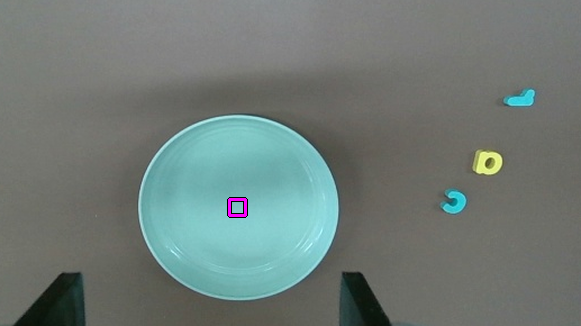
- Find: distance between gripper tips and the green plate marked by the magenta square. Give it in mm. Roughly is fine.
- Roughly 289 mm.
